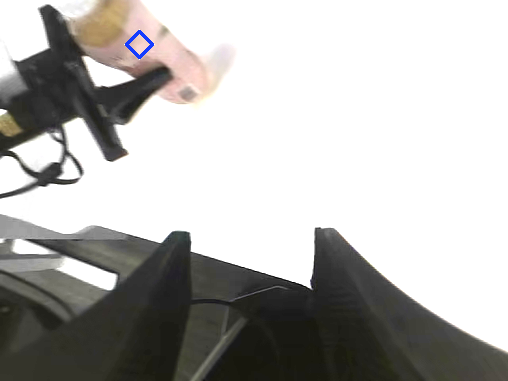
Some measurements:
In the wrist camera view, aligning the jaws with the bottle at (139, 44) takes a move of 3.7 inches to the left and 1.4 inches up.
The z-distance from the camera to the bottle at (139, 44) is 13.7 inches.
